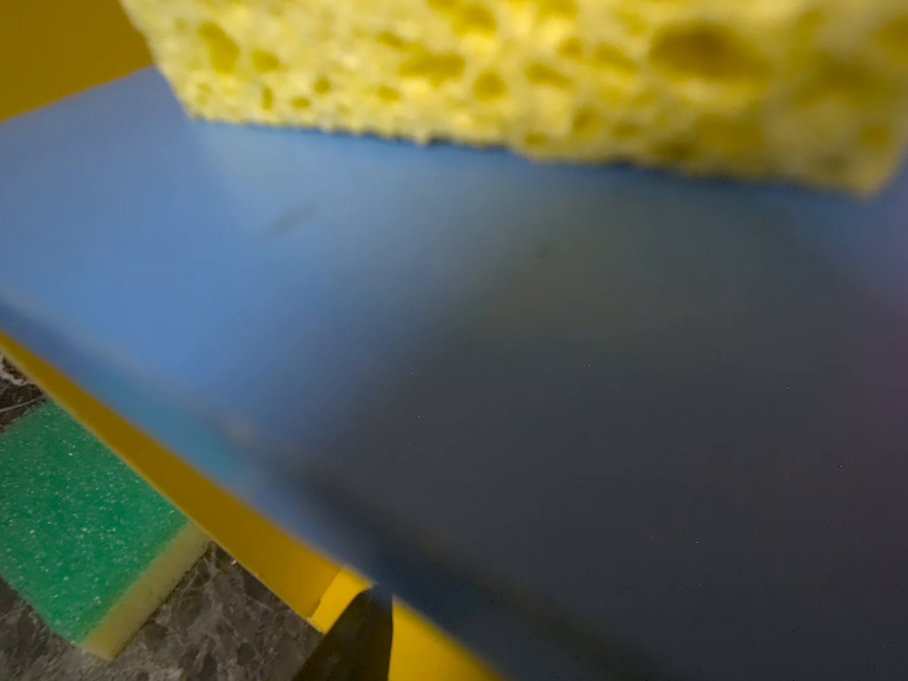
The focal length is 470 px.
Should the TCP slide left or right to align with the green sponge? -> left
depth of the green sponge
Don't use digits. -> six inches
